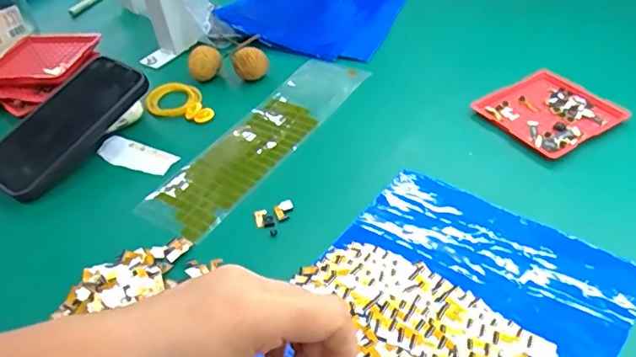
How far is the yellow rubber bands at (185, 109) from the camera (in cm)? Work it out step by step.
Endpoints: (144, 100), (215, 112)
Real span ≈ 7.2 cm
Apparent span = √((215 - 144)² + (112 - 100)²) = 72 px
Focal length ≈ 530 px
Distance = focal length × real span / apparent span = 530 × 7.2 / 72 = 53.0 cm
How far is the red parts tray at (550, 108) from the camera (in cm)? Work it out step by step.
Endpoints: (470, 105), (630, 116)
Real span ≈ 14.8 cm
Apparent span = √((630 - 470)² + (116 - 105)²) = 160 px
Distance = focal length × real span / apparent span = 530 × 14.8 / 160 = 49.0 cm
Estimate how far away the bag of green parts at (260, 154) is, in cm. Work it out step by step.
Endpoints: (162, 227), (350, 68)
Real span ≈ 23.3 cm
Apparent span = √((350 - 162)² + (227 - 68)²) = 246 px
Distance = focal length × real span / apparent span = 530 × 23.3 / 246 = 50.2 cm
